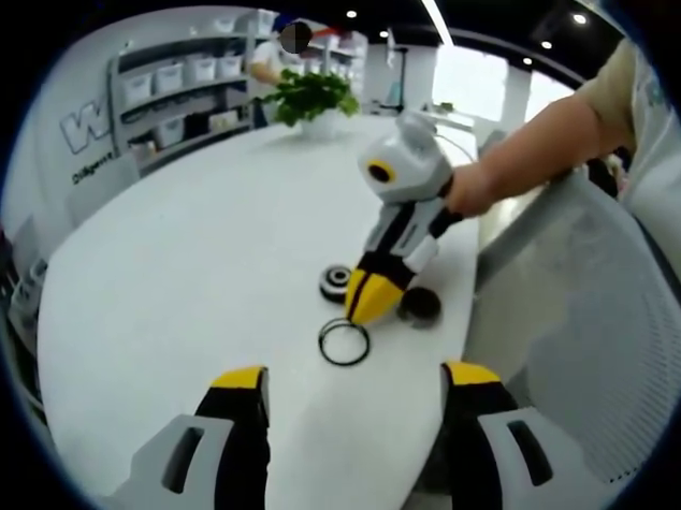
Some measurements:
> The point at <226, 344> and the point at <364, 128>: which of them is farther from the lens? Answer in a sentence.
When the point at <226, 344> and the point at <364, 128> are compared by camera distance, the farther is the point at <364, 128>.
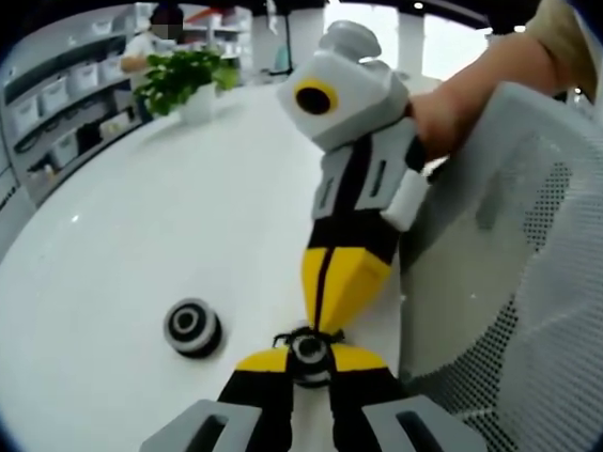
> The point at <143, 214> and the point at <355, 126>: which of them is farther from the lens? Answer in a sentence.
When the point at <143, 214> and the point at <355, 126> are compared by camera distance, the farther is the point at <143, 214>.
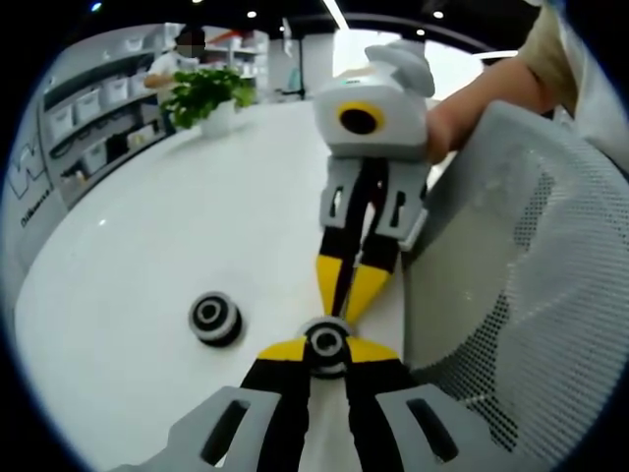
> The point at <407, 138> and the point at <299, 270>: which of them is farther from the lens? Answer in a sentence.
When the point at <407, 138> and the point at <299, 270> are compared by camera distance, the farther is the point at <299, 270>.
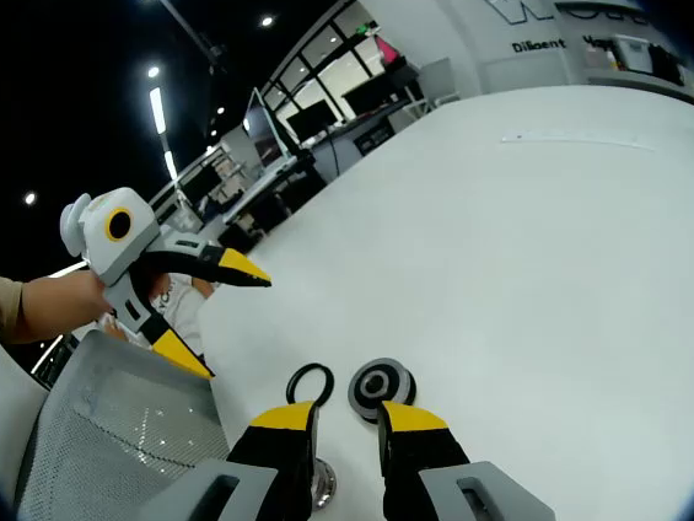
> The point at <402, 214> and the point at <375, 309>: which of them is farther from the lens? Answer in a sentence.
When the point at <402, 214> and the point at <375, 309> are compared by camera distance, the farther is the point at <402, 214>.
